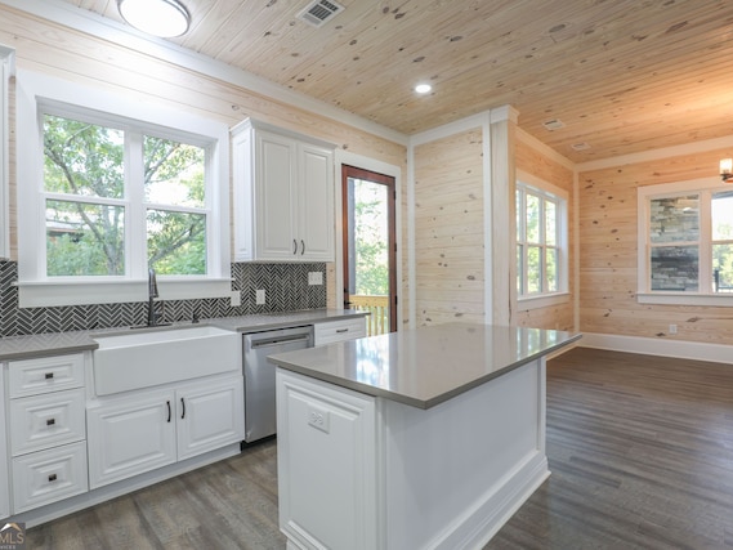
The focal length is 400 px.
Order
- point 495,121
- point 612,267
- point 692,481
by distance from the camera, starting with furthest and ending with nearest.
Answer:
point 612,267 → point 495,121 → point 692,481

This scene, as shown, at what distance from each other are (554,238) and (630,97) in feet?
8.13

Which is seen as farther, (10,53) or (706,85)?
(706,85)

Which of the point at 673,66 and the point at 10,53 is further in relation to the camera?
the point at 673,66

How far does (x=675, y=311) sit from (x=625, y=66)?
3.92 meters

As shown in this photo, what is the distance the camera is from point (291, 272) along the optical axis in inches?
142

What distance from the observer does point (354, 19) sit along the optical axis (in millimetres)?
2597

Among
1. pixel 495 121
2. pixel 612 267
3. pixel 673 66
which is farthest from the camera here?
pixel 612 267

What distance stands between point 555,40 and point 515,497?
3.00 m

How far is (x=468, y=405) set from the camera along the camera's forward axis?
1.79 metres

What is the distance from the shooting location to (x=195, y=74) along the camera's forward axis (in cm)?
298

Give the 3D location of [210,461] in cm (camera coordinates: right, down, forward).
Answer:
(-101, 121, 254)

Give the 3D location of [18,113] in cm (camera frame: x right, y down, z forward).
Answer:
(-203, -94, 225)

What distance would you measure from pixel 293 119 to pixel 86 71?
161 centimetres

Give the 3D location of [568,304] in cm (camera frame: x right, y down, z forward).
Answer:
(313, 46, 621)

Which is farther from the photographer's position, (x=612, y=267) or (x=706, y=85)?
(x=612, y=267)

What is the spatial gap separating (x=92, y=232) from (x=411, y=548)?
8.72 feet

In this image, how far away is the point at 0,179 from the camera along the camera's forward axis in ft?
6.52

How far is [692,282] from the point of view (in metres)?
5.57

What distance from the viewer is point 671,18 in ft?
8.64

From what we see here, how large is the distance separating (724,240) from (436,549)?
5975mm

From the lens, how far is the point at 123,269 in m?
2.73

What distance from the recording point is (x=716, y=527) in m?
1.94
